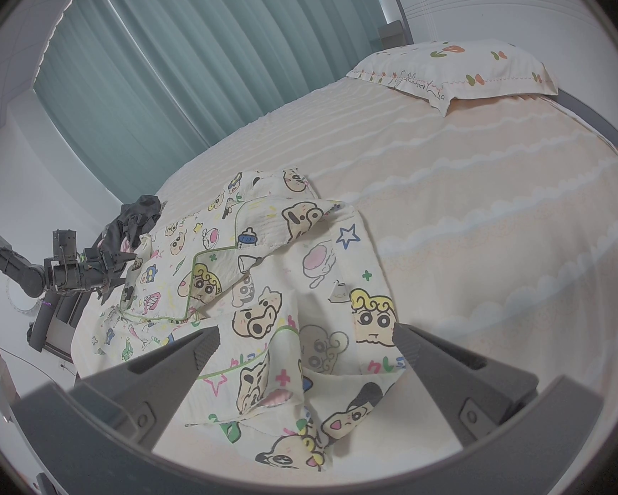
Input: Which is more close to camera, the spot at (391, 242) or the spot at (329, 406)?
Output: The spot at (329, 406)
Input: Compute the norm of the vector from the spot at (336, 225) to the spot at (260, 286). Give it in cm.
Output: About 9.5 cm
Input: what depth is the spot at (333, 318) at
Give it in cm.
Output: About 13.7 cm
Input: Estimate depth: the spot at (151, 184). Give it in cm.
Output: About 155.5 cm
